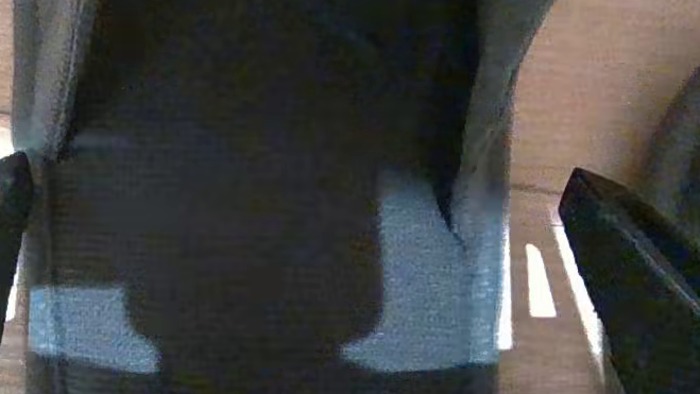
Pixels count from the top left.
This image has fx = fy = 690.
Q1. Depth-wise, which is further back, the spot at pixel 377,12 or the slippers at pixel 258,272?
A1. The spot at pixel 377,12

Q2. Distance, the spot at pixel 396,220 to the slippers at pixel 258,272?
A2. About 5.5 cm

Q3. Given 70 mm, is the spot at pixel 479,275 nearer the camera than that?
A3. No

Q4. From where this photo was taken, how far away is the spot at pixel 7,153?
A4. About 13.5 cm

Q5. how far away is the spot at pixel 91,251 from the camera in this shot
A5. About 13.0 cm

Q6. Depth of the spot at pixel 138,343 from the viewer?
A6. About 12.6 cm

